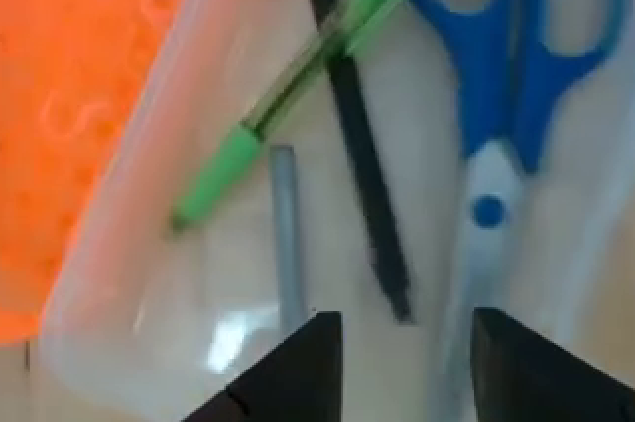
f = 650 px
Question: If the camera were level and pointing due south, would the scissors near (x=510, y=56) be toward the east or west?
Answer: west

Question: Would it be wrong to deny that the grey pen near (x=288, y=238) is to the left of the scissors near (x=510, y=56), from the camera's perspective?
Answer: yes

